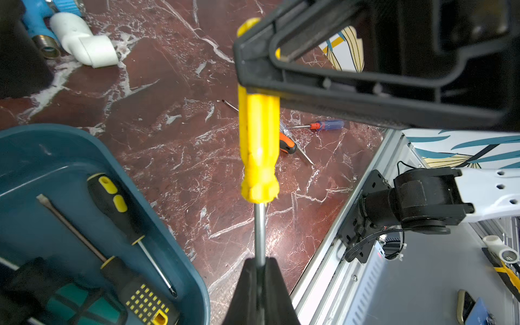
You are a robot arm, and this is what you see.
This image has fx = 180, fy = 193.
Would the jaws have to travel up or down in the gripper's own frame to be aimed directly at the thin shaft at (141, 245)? Move down.
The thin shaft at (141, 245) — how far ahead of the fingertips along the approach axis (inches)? Around 3.2 inches to go.
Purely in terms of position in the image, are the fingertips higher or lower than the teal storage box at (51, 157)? The fingertips are lower in the image.
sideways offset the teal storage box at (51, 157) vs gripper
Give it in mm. Approximately 216 millimetres left.
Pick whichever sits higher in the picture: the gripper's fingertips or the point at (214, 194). In the picture, the point at (214, 194) appears higher than the gripper's fingertips.
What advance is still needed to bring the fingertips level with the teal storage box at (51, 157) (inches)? Around 4.3 inches to go.
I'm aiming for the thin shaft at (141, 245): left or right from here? Should be left.
